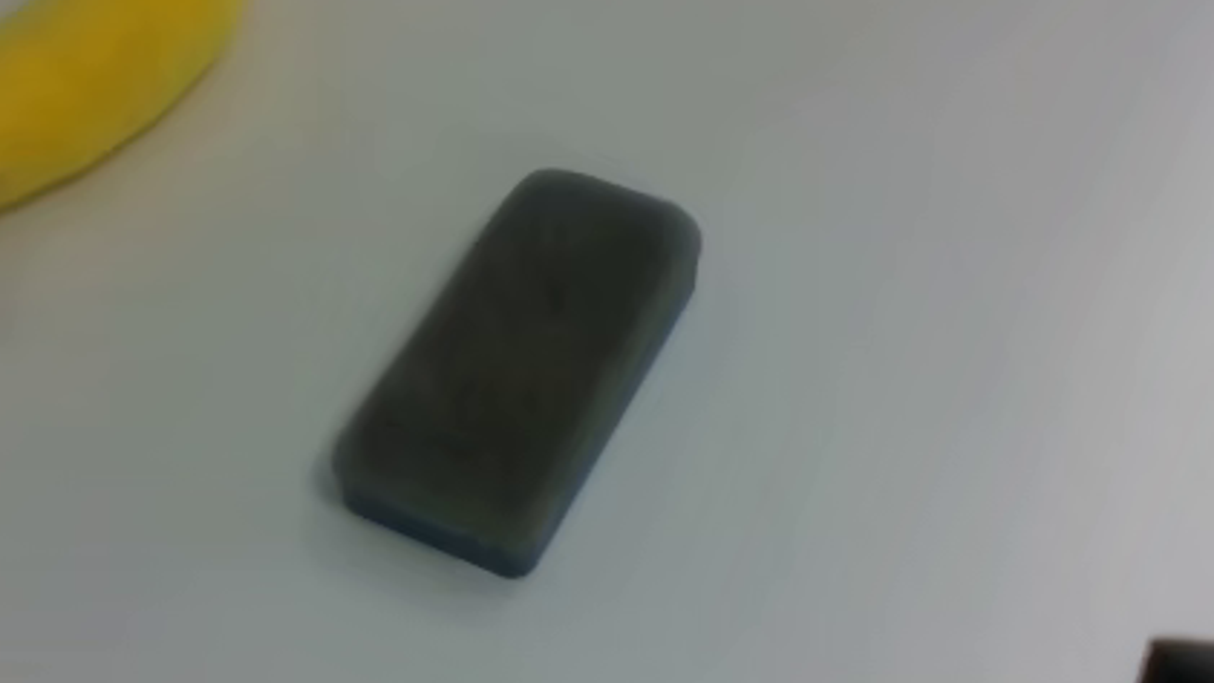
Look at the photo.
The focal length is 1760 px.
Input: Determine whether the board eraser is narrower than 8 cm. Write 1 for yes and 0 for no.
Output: 1
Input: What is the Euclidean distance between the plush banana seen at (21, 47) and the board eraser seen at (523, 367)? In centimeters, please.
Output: 17.3
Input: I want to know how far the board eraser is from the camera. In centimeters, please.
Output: 43.4
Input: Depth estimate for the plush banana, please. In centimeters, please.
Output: 48.9
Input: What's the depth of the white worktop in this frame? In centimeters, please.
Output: 50.3
